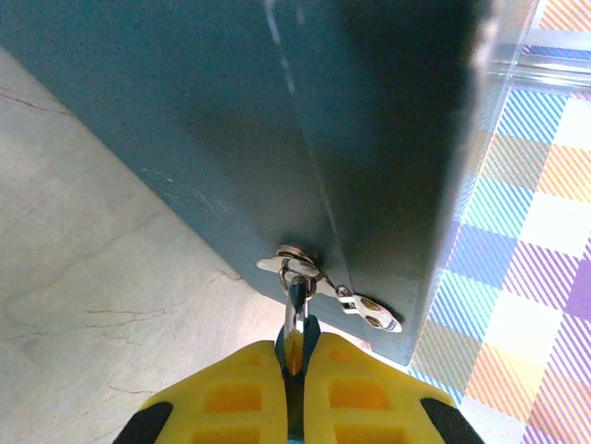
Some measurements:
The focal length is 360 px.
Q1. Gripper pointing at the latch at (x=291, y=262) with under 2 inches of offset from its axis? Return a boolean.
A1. true

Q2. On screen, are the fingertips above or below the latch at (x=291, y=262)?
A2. The fingertips appear below the latch at (x=291, y=262) in the image.

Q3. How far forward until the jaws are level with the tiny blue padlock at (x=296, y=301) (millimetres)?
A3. Looks like 7 millimetres.

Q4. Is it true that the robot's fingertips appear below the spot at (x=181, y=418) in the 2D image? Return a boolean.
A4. False.

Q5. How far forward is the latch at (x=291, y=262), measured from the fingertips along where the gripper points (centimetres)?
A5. Approx. 1.7 centimetres.

